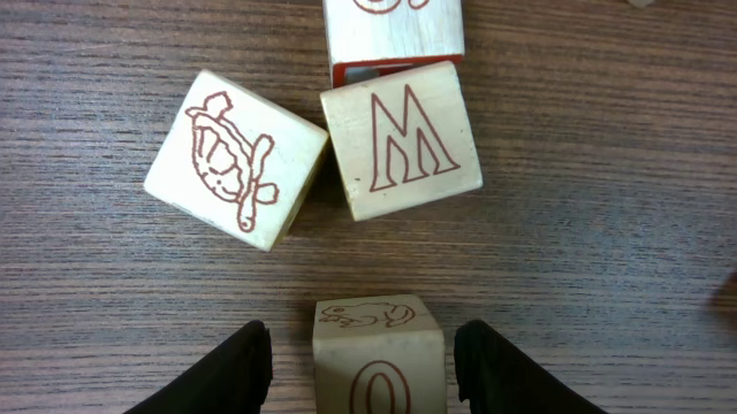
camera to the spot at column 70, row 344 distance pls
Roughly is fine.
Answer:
11 centimetres
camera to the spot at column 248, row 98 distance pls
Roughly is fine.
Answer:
8 centimetres
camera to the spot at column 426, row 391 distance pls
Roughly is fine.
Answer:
8 centimetres
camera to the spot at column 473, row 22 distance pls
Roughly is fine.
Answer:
12 centimetres
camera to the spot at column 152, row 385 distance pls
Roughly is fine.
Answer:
11 centimetres
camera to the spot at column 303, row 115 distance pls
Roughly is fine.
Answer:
11 centimetres
